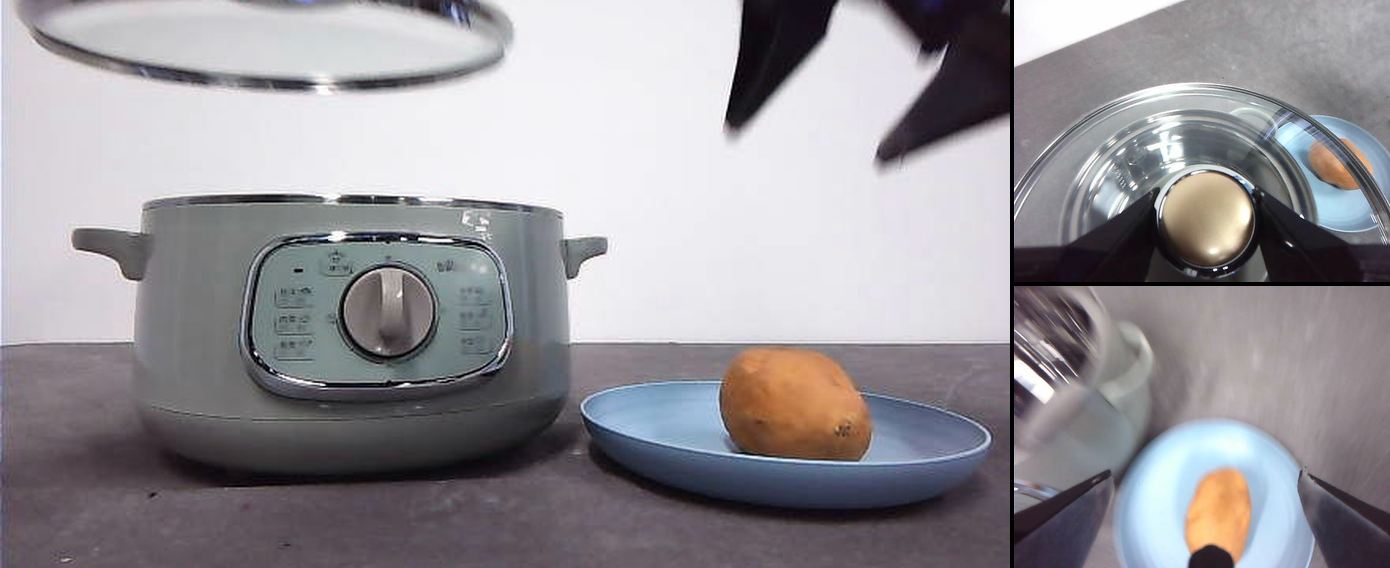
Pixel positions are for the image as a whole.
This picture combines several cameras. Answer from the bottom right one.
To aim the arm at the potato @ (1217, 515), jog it 0.010 m to the right and 0.085 m down.
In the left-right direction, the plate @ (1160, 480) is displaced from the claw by 0.052 m to the left.
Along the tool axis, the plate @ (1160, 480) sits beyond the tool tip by 0.149 m.
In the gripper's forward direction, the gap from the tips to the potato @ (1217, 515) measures 0.074 m.
